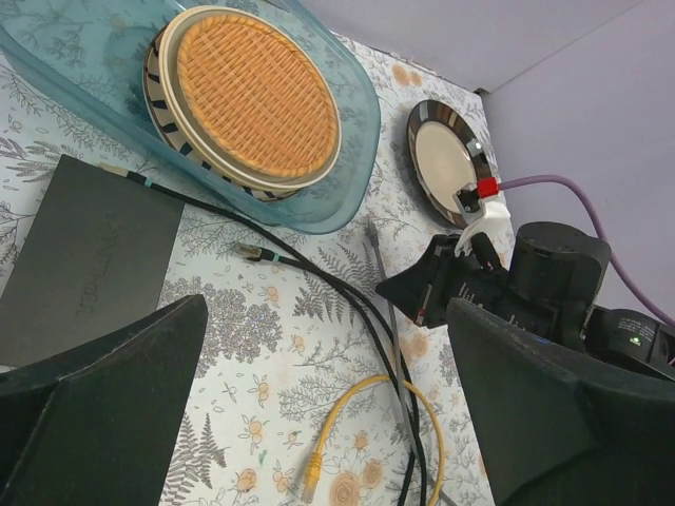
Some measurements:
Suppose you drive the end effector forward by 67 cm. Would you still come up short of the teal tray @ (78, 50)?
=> No
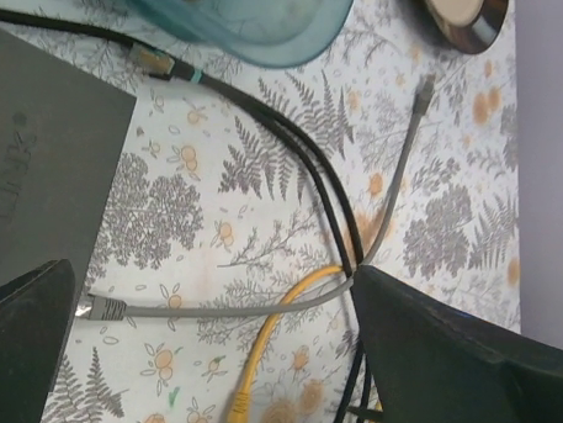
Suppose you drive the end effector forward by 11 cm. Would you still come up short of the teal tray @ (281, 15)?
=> Yes
